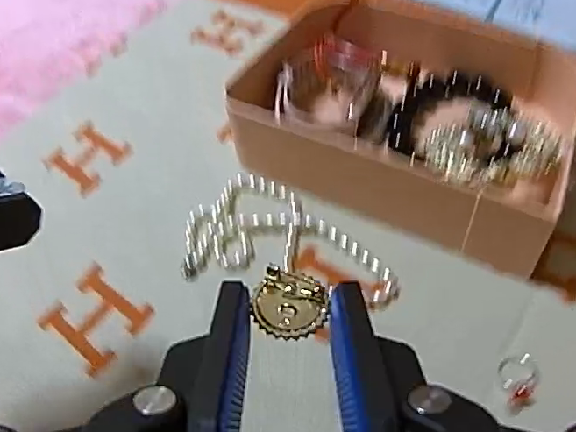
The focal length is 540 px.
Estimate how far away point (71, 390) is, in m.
0.211
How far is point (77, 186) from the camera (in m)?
0.299
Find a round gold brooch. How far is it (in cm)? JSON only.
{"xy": [287, 307], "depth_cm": 12.5}
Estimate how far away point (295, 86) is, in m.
0.314
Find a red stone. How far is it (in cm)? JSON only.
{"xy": [516, 378], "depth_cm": 20.0}
